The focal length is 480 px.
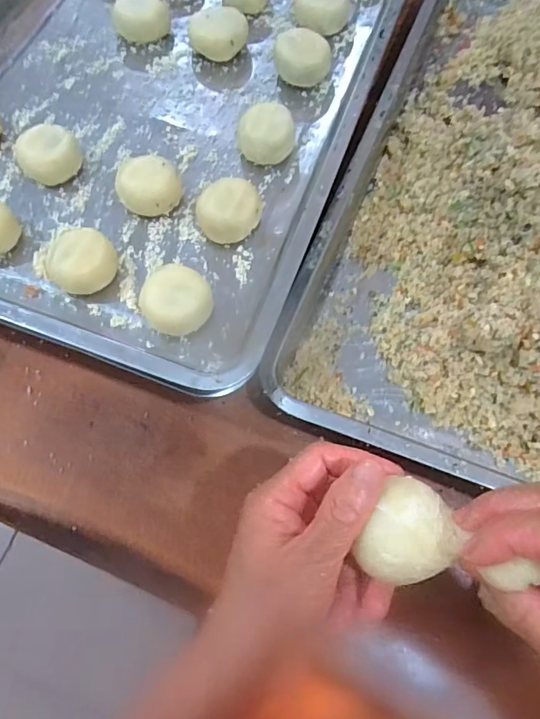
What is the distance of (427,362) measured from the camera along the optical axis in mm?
381

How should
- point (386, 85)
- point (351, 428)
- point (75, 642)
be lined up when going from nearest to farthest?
point (351, 428) → point (386, 85) → point (75, 642)

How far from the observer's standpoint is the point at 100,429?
0.38m

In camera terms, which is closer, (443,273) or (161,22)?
(443,273)

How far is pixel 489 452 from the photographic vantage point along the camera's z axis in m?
0.36

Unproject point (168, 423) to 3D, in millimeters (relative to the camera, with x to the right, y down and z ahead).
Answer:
(-80, 51, 384)

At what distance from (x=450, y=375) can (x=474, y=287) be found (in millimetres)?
80

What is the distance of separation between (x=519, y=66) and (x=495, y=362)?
344 millimetres

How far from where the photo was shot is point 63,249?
0.36 metres

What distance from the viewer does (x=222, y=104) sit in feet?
1.52

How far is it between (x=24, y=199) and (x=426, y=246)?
35.2 cm

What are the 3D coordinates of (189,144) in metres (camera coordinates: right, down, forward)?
(-0.074, -0.198, 0.443)

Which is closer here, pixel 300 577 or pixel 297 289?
pixel 300 577

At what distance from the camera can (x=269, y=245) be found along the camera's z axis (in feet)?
1.32

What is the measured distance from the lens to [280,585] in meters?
0.21

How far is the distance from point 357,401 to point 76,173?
313mm

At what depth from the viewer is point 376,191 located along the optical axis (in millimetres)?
447

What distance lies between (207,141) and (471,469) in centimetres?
35.6

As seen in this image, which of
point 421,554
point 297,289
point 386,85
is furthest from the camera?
point 386,85

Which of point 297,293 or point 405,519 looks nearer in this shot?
point 405,519

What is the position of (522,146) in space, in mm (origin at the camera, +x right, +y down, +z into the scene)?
(196, -166, 375)

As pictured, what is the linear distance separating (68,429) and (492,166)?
1.320ft

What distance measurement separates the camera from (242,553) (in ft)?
0.72
